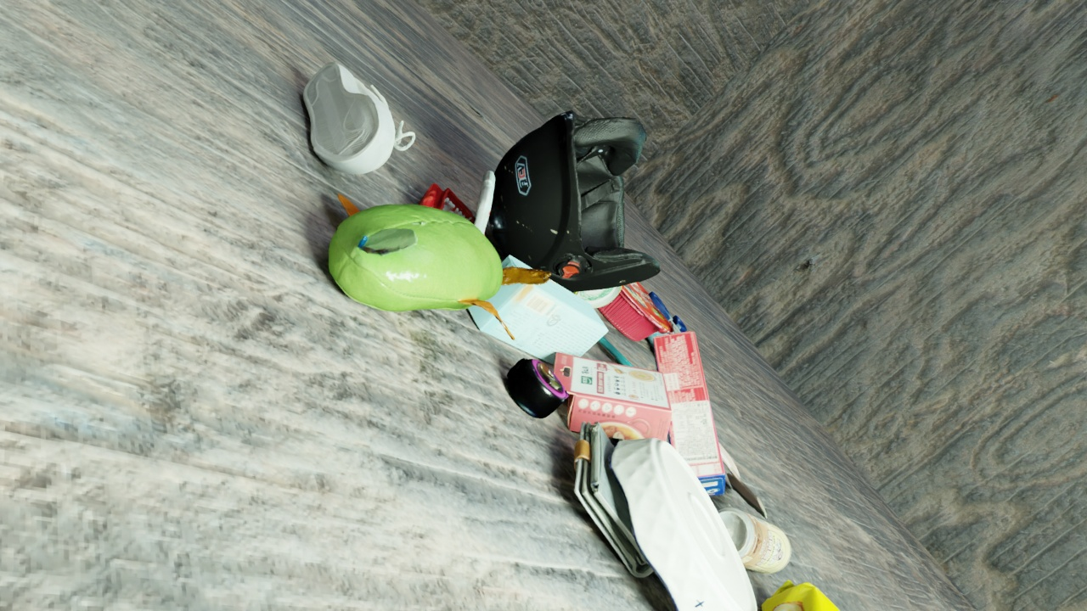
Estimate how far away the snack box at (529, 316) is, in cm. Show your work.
Opposite edges: (468, 309), (608, 330)
Actual span ≈ 16.0 cm
Span in the image = sqrt((608 - 468)^2 + (330 - 309)^2) = 142 px
Focal length ≈ 780 px
Depth = focal length * actual span / span in the image = 780 * 16.0 / 142 = 87.9 cm
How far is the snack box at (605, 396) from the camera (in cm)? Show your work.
Opposite edges: (554, 374), (667, 393)
Actual span ≈ 12.4 cm
Span in the image = sqrt((667 - 554)^2 + (393 - 374)^2) = 115 px
Depth = focal length * actual span / span in the image = 780 * 12.4 / 115 = 84.1 cm
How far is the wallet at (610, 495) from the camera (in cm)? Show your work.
Opposite edges: (586, 423), (634, 576)
Actual span ≈ 14.7 cm
Span in the image = sqrt((634 - 586)^2 + (576 - 423)^2) = 160 px
Depth = focal length * actual span / span in the image = 780 * 14.7 / 160 = 71.7 cm
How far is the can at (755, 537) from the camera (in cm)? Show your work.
Opposite edges: (736, 508), (768, 573)
Actual span ≈ 8.3 cm
Span in the image = sqrt((768 - 736)^2 + (573 - 508)^2) = 72 px
Depth = focal length * actual span / span in the image = 780 * 8.3 / 72 = 89.9 cm
